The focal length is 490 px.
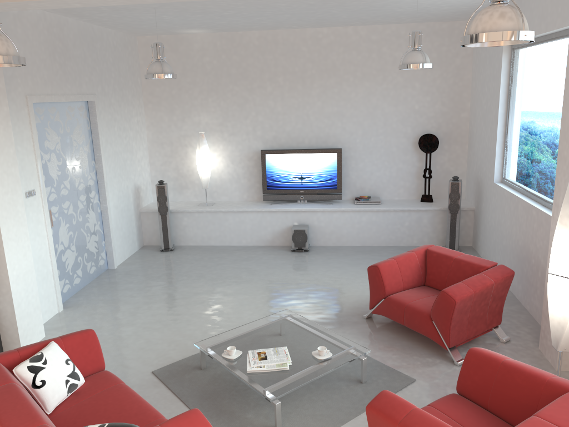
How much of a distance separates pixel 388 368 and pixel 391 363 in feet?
0.32

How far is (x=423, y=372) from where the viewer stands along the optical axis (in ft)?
14.5

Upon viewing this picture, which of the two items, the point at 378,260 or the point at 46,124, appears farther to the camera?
the point at 378,260

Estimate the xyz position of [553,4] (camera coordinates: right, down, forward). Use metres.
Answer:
(2.66, -2.07, 4.88)

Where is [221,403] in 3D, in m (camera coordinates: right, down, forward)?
(-0.52, 1.57, 4.07)

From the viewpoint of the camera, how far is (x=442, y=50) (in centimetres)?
786

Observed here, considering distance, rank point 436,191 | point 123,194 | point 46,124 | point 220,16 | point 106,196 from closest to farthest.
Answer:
1. point 46,124
2. point 220,16
3. point 106,196
4. point 123,194
5. point 436,191

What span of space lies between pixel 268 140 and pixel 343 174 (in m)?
1.42

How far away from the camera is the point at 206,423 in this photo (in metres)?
2.85

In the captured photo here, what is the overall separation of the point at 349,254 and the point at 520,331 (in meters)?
3.04

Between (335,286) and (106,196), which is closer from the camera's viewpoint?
(335,286)

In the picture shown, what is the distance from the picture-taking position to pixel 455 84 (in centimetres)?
796

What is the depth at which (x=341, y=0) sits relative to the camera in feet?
18.6

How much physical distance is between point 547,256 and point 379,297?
1.75m

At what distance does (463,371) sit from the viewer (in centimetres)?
347

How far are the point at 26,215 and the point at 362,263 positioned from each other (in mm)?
4461

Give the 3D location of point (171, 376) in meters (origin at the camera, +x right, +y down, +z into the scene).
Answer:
(-1.02, 1.48, 4.48)

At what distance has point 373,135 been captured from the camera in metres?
8.29

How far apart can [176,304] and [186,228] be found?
8.28 ft

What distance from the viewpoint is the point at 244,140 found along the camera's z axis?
28.0ft

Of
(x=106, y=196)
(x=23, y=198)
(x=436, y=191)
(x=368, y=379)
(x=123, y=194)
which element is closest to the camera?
(x=368, y=379)

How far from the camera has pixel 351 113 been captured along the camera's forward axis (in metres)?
8.24

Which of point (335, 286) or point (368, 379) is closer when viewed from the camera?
point (368, 379)
